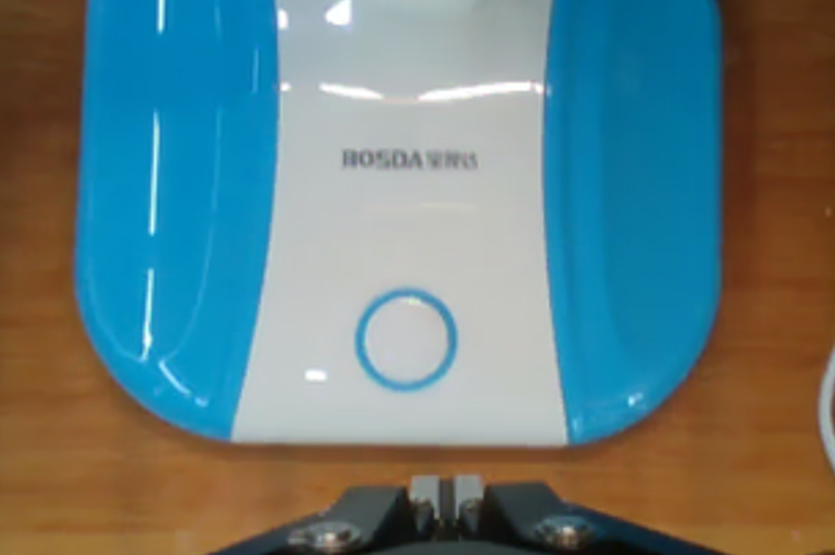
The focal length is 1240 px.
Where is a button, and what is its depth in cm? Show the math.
Pixel: (407, 339)
Edge pixels: (360, 362), (449, 318)
Size in the image = √((449 − 360)² + (362 − 318)²) = 99 px
Real size ≈ 2.5 cm
Distance = focal length × real size / size in the image = 1240 × 2.5 / 99 = 31.3 cm
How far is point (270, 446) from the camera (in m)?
0.338
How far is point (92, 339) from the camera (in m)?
0.314
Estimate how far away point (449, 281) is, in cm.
31.7
